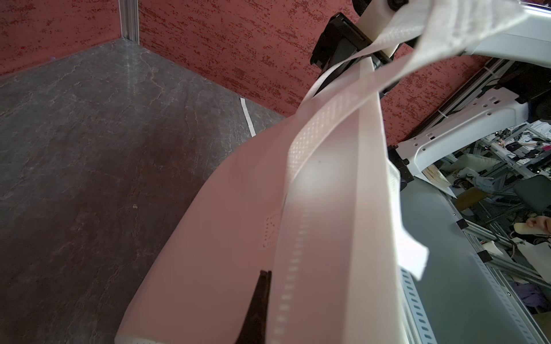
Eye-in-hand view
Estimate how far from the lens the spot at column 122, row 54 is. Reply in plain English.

Measured from the camera, the spot at column 122, row 54 is 49.5 cm away.

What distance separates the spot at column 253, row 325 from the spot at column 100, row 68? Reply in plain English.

Between the spot at column 253, row 325 and the spot at column 100, row 68, the distance is 58.7 cm.

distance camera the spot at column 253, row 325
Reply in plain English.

The spot at column 253, row 325 is at a depth of 6.3 cm.

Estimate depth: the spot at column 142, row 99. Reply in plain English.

The camera depth at the spot at column 142, row 99 is 42.7 cm.

